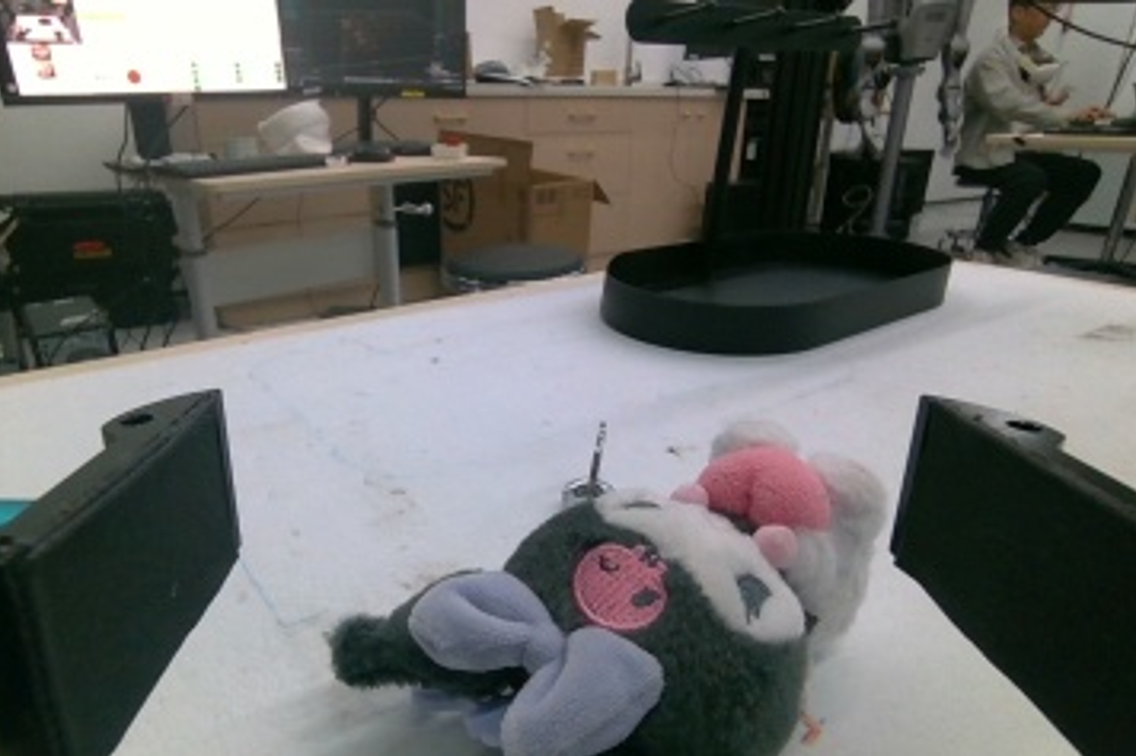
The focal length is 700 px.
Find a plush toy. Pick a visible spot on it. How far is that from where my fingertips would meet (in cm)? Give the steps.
Where the fingertips would meet: pixel (554, 428), depth ≈ 11.4 cm
Plush toy: pixel (620, 652), depth ≈ 12.0 cm
Ahead = object depth - fingertip depth = 12.0 - 11.4 = 0.6 cm
Right of the fingertips ≈ 1.2 cm
Down from the fingertips ≈ 3.9 cm
Distance = sqrt(ahead^2 + right^2 + down^2) = sqrt(0.6^2 + 1.2^2 + 3.9^2) = 4.1 cm
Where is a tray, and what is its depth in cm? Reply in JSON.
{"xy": [796, 282], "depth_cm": 54.7}
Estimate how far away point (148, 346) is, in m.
2.437
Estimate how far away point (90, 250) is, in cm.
242.0
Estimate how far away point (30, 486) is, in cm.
26.4
